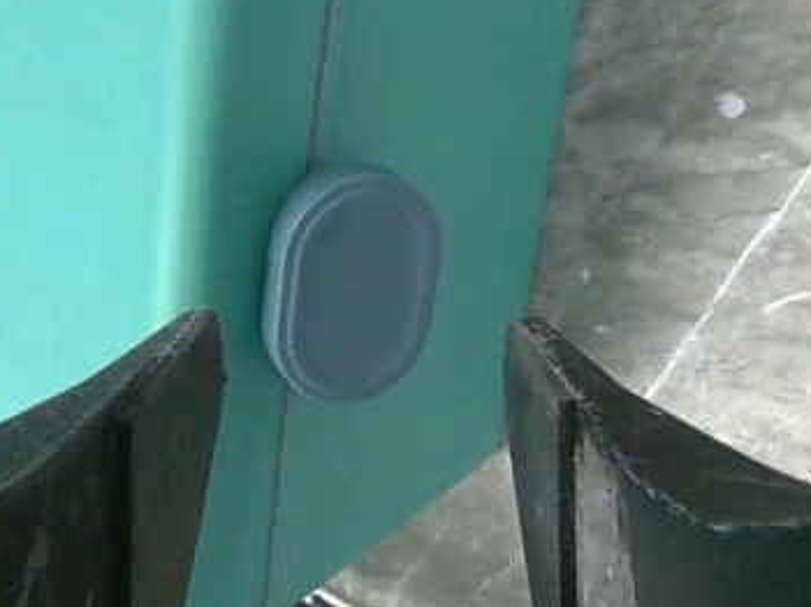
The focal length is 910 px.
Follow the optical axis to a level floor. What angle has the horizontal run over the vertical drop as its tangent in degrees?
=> 38
